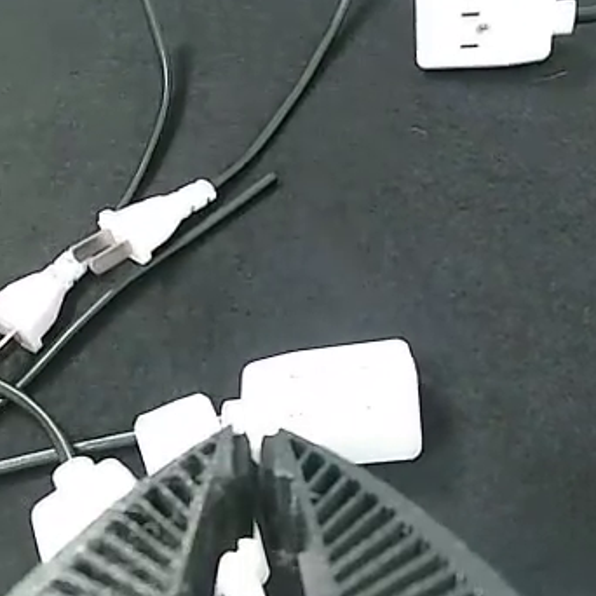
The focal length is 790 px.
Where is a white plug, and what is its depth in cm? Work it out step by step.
Location: (480, 16)
Endpoints: (415, 10), (575, 10)
Apparent size = 575 - 415 = 160 px
Actual size ≈ 5.6 cm
Distance from the camera = focal length · actual size / apparent size = 790 · 5.6 / 160 = 27.6 cm
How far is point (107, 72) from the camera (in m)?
0.323
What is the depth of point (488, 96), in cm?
29.1
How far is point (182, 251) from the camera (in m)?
0.271
